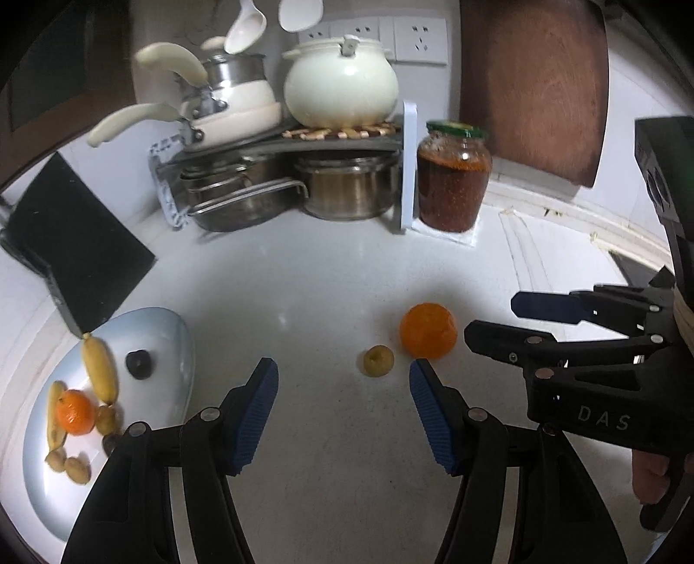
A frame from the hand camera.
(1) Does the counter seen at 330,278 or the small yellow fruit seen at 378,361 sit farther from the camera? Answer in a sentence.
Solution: Of the pair the counter seen at 330,278 and the small yellow fruit seen at 378,361, the one farther out is the counter.
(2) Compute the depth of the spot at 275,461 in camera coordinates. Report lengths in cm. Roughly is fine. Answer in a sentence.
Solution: The depth of the spot at 275,461 is 15 centimetres.
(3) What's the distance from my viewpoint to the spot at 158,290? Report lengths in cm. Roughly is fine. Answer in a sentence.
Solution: The spot at 158,290 sits 29 centimetres from the camera.
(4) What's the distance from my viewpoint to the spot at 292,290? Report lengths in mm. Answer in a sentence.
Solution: Measured from the camera, the spot at 292,290 is 278 millimetres away.
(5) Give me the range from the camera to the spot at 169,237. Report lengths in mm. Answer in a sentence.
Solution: The spot at 169,237 appears at a camera distance of 399 millimetres.
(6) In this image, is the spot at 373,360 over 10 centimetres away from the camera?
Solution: Yes.
